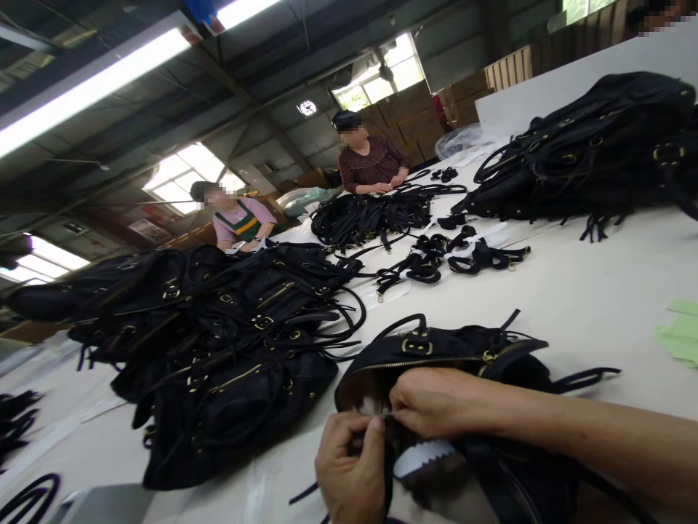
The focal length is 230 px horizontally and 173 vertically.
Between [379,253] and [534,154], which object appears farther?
[379,253]

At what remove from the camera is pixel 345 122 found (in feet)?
4.36

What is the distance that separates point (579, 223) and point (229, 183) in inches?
356.63

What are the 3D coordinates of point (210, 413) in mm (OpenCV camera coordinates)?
(-240, 353, 432)

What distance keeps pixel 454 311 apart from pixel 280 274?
0.46 m

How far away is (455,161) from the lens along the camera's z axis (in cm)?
127.3

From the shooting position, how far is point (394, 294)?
0.55 m

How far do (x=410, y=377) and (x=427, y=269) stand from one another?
1.128 feet

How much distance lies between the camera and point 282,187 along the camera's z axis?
7.52 meters

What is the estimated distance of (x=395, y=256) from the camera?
0.72m

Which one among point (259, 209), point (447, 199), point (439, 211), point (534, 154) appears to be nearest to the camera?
point (534, 154)

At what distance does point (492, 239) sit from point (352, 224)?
1.840 ft

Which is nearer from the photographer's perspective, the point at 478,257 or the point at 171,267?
the point at 478,257

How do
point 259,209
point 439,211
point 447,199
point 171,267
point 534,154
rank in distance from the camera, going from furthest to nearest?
point 259,209 > point 447,199 > point 439,211 > point 171,267 > point 534,154

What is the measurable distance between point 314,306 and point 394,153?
1508 millimetres

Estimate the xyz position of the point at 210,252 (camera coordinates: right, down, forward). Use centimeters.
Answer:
(-36.8, -3.4, 66.2)

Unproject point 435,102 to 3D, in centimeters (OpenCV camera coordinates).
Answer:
(140.7, -341.9, 354.8)

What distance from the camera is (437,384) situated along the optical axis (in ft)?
0.71

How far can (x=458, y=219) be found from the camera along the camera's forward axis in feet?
2.31

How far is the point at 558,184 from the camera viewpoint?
0.40m

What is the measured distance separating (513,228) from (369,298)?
0.45 metres

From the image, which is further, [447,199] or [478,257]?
[447,199]

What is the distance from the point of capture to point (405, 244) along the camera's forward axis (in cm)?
76.3
